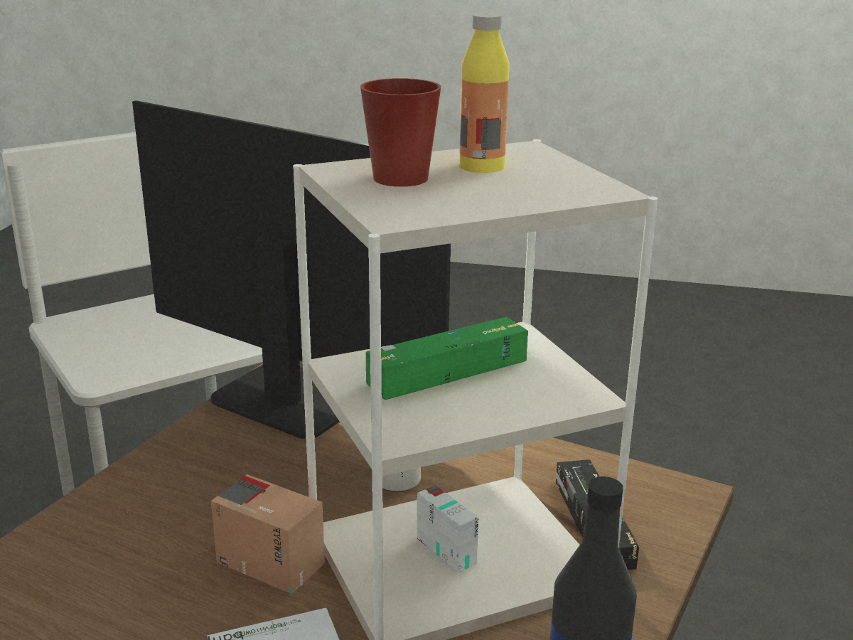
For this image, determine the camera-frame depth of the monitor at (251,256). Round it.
about 1.6m
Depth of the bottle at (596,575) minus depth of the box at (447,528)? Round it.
about -0.3m
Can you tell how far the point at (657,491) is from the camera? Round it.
about 1.4m
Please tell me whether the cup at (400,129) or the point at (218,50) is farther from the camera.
the point at (218,50)
